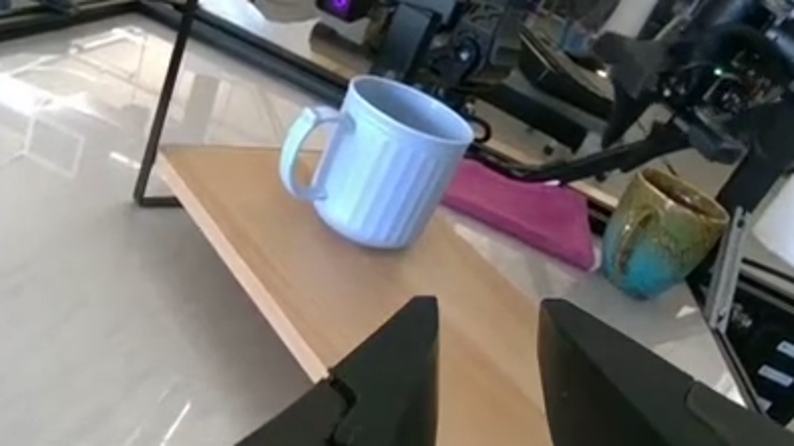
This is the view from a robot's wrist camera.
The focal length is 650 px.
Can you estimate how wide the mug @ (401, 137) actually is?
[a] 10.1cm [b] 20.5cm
a
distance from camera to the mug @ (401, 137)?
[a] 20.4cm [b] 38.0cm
b
